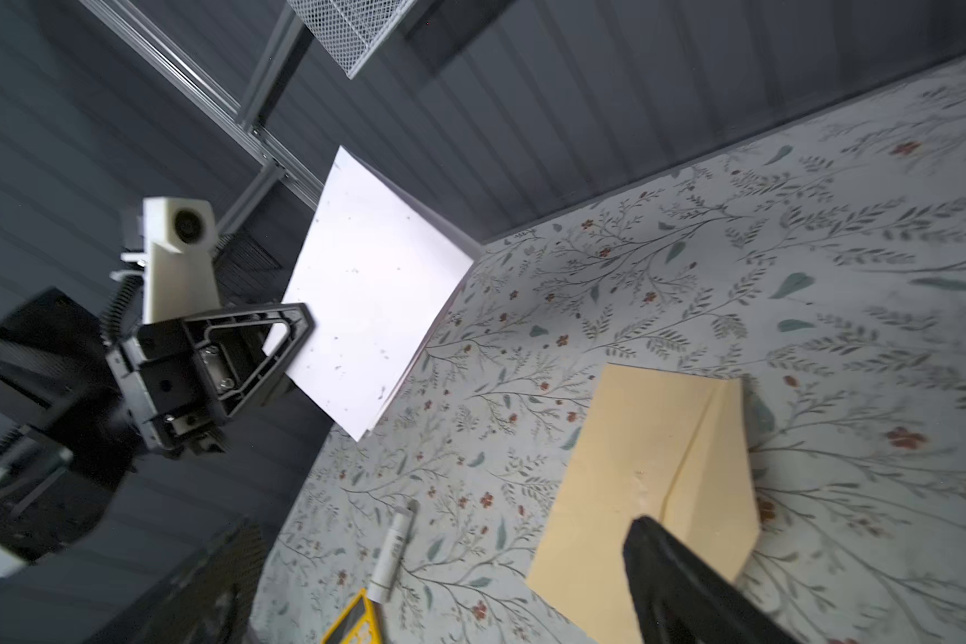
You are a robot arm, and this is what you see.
[request] If you faced the camera, which of your ears, right or left, would be farther from the floral-print table cover at pixel (792, 268)? Return JSON.
[reply] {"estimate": "right"}
[request] Does the envelope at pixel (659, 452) fall inside the left half of the frame? Return JSON.
[reply] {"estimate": "no"}
